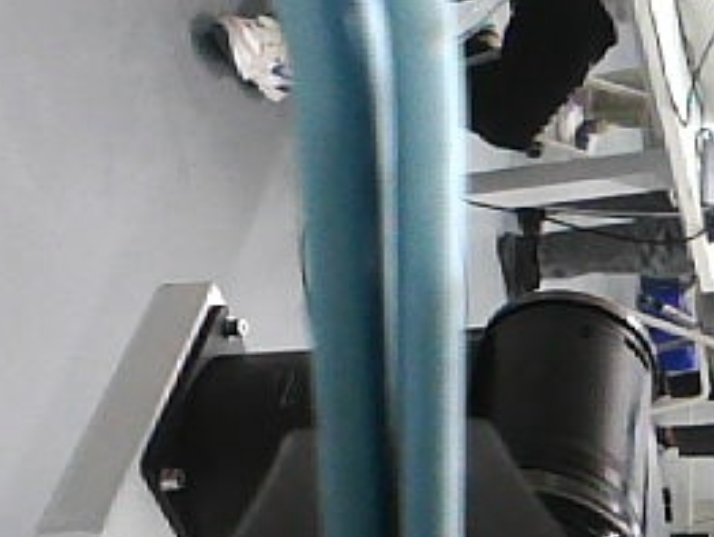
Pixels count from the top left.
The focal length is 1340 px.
Q: How far away from the viewer does the strap near <363, 143> sit, in mm? Roughly is fine.
A: around 79 millimeters
Q: Is the spot at <224, 339> more in the foreground than the spot at <630, 505>? (Y/N)
A: N
Q: Is the spot at <178, 423> nearer to the camera than the spot at <423, 69>, or the other way round?
A: the spot at <423, 69>
Q: Work out how far the spot at <94, 230> is from the camera's viewpoint. Answer in mm. Roughly is fine.
A: around 2001 millimeters
Q: Find which of the spot at <377, 113> and the spot at <140, 145> lies farther from the camera.
A: the spot at <140, 145>
Q: What's the as-the-crow-flies distance from the strap near <363, 143> to the spot at <630, 505>, in mm? Roughly is fine.
A: around 337 millimeters
